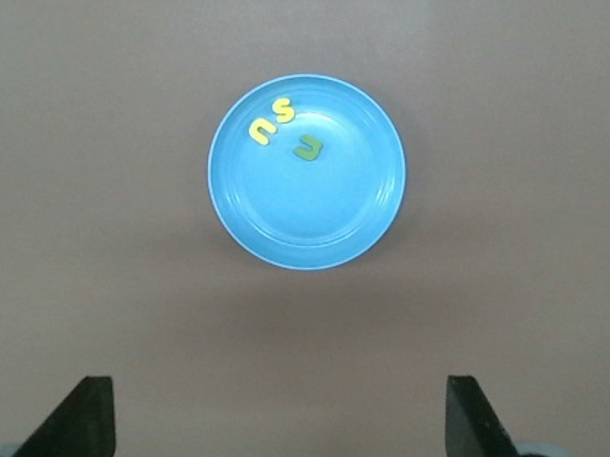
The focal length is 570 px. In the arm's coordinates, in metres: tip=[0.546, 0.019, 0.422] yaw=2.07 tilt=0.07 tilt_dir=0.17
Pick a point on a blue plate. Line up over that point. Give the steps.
Blue plate: pixel (307, 169)
Going straight down, the gripper lands at: (317, 172)
Gap right in the picture ≈ -0.010 m
Gap up in the picture ≈ 0.003 m
Picture right, in the arm's axes = (cos(yaw), sin(yaw)) = (cos(2.07), sin(2.07)) = (-0.479, 0.878)
Picture up, in the arm's axes = (-sin(yaw), cos(yaw)) = (-0.878, -0.479)
Move = gap right × picture right + gap up × picture up = -0.010 × (-0.479, 0.878) + 0.003 × (-0.878, -0.479) = (0.002, -0.010) m
New position = tip + move = (0.546, 0.019) + (0.002, -0.010) = (0.548, 0.009) m
Distance to move = √(0.002² + (-0.010)²) = 0.010 m
Lined up before the move (within 0.02 m)? 0.010 < 0.02, so yes
